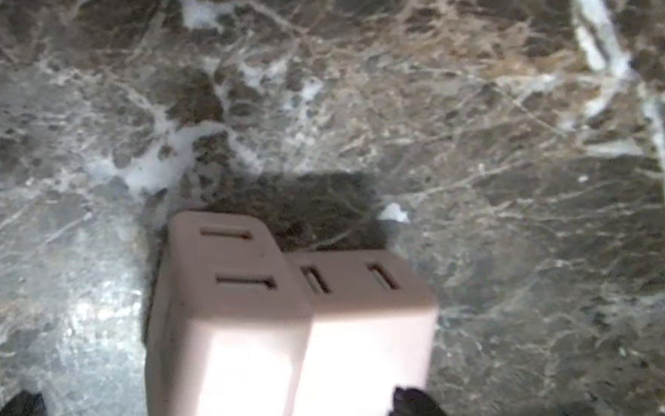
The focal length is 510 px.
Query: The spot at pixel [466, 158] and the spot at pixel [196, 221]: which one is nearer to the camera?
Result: Closer: the spot at pixel [196, 221]
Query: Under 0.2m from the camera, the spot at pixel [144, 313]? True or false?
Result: True.
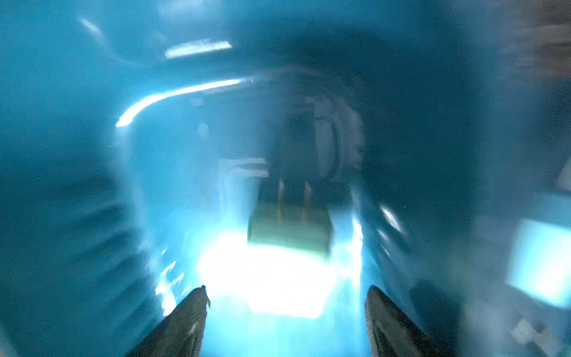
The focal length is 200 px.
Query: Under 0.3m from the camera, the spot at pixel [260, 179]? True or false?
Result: True.
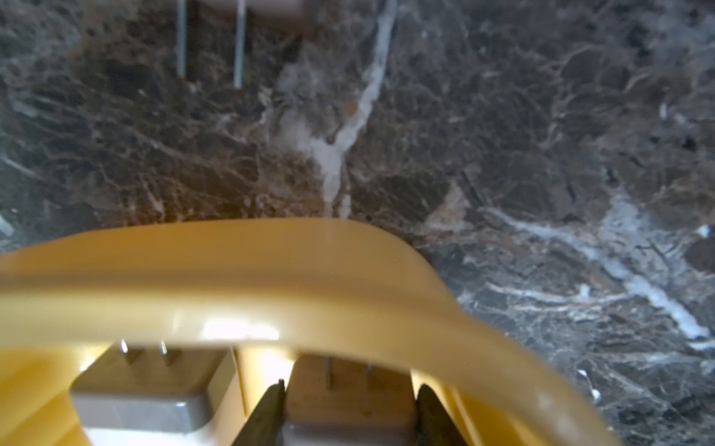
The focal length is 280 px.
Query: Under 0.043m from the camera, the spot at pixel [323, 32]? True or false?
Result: False.
